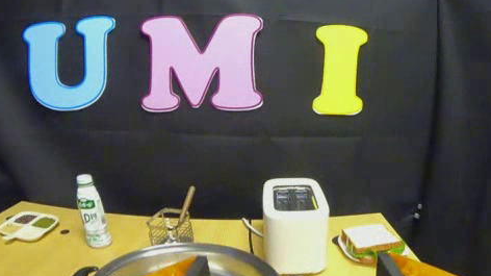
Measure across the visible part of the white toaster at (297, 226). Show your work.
Physical size: about 12.1 cm
Edge pixels: (264, 226), (328, 226)
Size in the image = 328 - 264 = 64 px
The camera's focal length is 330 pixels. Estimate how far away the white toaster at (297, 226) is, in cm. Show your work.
Depth = focal length * physical size / size in the image = 330 * 12.1 / 64 = 62.4 cm
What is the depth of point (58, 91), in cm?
87.8
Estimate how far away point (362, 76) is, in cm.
105.7
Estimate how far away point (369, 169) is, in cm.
109.7
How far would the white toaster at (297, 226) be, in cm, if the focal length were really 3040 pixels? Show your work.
Depth = focal length * physical size / size in the image = 3040 * 12.1 / 64 = 574.8 cm
